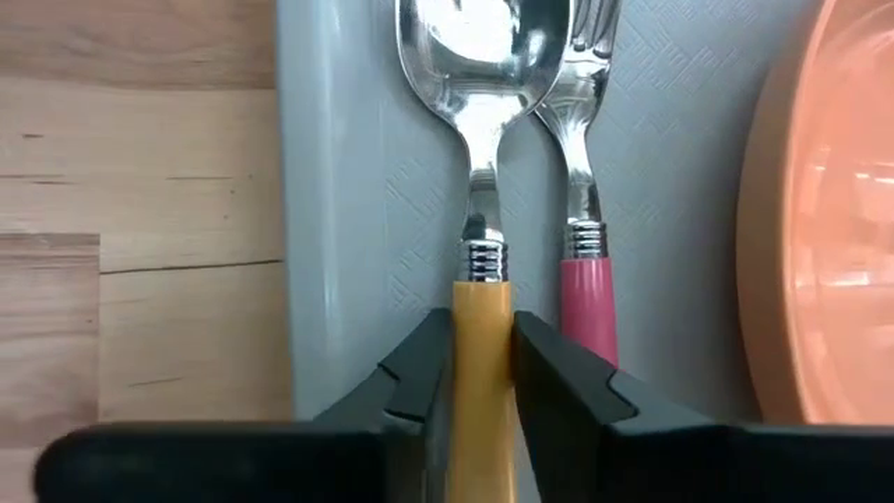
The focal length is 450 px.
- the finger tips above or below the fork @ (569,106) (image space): below
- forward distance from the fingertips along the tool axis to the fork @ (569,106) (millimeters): 16
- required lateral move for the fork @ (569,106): right
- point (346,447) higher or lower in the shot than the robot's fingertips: lower
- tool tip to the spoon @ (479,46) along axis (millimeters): 14
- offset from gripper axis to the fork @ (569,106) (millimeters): right 18, up 52
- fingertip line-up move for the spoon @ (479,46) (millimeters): left 4, up 65
